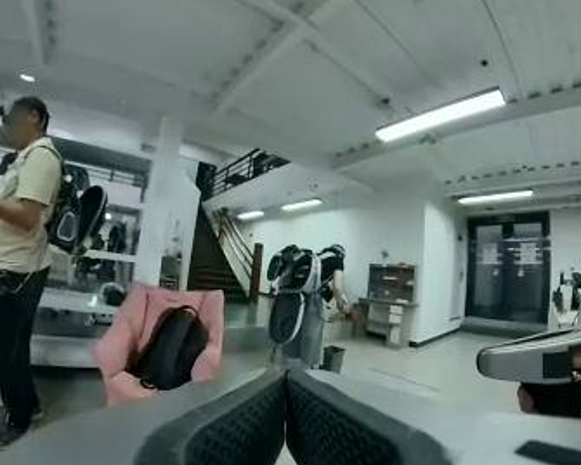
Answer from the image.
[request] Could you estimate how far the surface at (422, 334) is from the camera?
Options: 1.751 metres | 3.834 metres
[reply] 3.834 metres
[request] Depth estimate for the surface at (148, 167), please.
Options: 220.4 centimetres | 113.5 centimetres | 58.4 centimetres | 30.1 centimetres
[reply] 220.4 centimetres
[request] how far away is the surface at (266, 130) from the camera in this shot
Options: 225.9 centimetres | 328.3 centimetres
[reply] 328.3 centimetres
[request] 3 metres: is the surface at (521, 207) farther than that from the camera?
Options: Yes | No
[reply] Yes
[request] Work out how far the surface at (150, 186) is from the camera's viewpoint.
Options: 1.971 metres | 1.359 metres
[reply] 1.971 metres
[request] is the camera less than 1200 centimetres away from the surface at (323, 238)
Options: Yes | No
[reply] Yes
